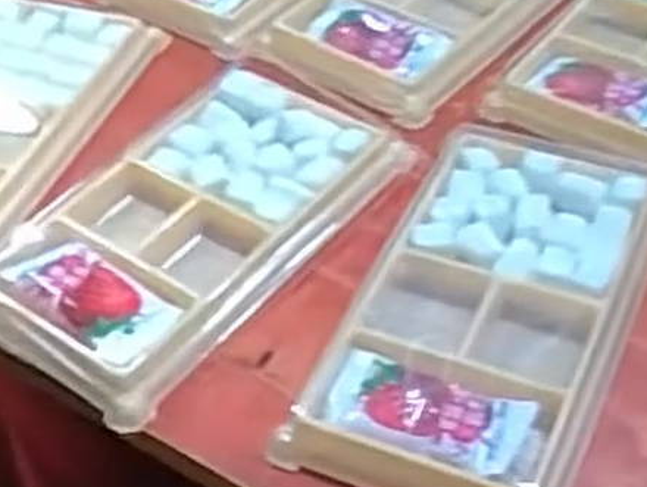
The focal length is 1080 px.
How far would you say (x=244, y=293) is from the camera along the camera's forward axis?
12.78 inches

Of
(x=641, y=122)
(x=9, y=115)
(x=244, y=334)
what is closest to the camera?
(x=244, y=334)

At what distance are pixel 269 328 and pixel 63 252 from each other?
0.070 meters

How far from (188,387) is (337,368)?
4.4 centimetres

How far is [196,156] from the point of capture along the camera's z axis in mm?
369

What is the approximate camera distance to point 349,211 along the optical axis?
0.352 m

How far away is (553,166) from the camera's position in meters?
0.349

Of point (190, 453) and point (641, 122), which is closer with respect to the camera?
point (190, 453)

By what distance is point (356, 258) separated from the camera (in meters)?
0.345

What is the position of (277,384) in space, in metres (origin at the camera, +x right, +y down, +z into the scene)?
(-0.014, 0.041, 0.316)

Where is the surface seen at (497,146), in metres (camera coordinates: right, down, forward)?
(0.059, -0.033, 0.361)

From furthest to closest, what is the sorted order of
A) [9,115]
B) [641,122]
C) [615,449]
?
1. [9,115]
2. [641,122]
3. [615,449]

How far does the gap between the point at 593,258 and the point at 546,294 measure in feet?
0.062

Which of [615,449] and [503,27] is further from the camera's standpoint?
[503,27]

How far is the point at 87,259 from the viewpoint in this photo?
1.109 feet

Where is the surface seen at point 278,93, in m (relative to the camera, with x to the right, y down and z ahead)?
(-0.016, -0.053, 0.383)

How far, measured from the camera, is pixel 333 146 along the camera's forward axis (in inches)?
14.25

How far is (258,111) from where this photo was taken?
37.9 centimetres

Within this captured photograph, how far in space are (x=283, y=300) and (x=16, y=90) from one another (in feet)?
0.478

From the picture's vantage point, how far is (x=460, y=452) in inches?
10.88

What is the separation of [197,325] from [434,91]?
0.134m

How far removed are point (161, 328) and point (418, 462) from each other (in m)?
0.089

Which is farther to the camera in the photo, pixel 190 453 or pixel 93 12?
pixel 93 12
